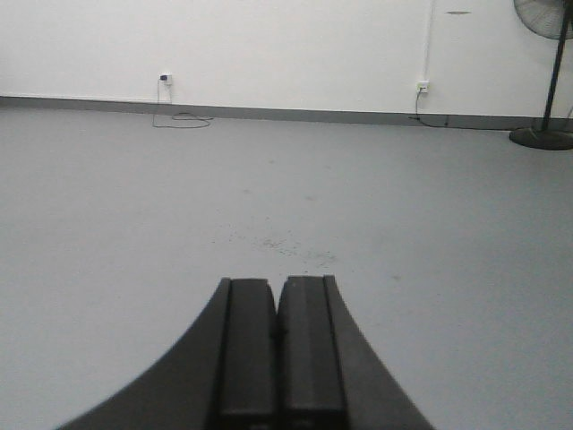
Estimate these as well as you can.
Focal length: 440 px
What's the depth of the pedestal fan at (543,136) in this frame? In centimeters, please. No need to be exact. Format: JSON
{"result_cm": 287}

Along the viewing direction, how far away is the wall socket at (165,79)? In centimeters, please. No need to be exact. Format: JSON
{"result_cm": 365}

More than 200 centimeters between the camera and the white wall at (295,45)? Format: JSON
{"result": true}

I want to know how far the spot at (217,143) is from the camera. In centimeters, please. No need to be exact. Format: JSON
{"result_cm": 306}

